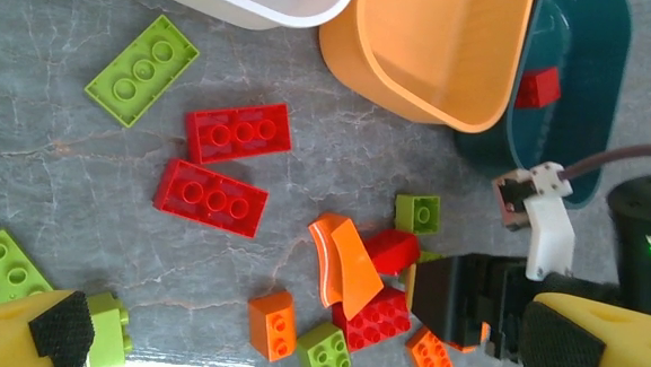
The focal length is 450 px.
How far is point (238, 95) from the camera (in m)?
0.302
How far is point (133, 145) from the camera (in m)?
0.266
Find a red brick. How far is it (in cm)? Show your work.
Position in the image: (537, 87)
Endpoints: (535, 70), (538, 108)
Size in pixels = √((538 - 535)² + (108 - 70)²) = 38 px
Actual size ≈ 3.7 cm
Depth = focal length · actual size / size in pixels = 450 · 3.7 / 38 = 43.8 cm
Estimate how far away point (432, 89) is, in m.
0.393
